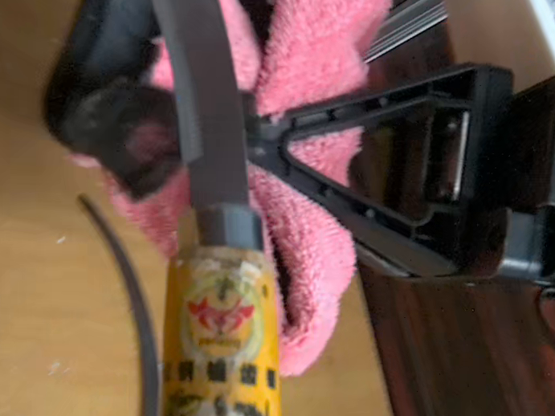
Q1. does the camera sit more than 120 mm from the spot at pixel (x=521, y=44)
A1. yes

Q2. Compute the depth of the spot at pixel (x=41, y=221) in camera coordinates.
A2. 30 cm

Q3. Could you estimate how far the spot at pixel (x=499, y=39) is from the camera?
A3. 22 cm

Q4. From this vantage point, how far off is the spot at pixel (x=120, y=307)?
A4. 33 cm

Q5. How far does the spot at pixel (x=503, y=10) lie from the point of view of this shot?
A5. 21 cm

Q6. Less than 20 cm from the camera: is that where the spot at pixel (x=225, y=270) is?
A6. yes

